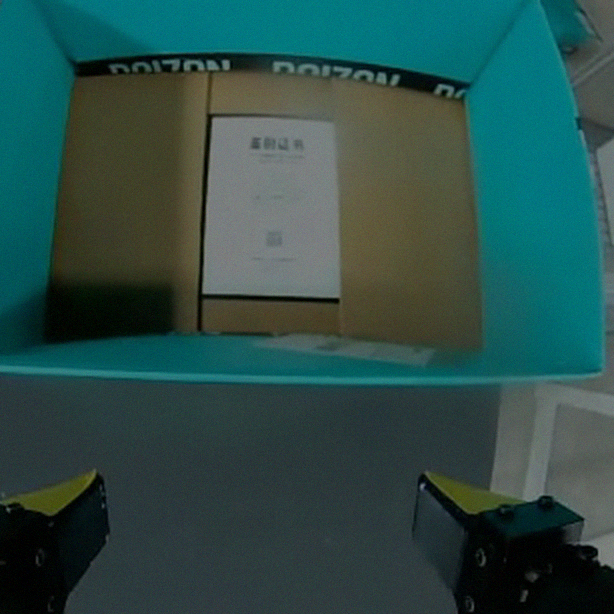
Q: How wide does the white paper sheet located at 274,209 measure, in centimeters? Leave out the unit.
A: 11.2
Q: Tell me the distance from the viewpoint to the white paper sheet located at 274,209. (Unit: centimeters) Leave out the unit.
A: 34.7
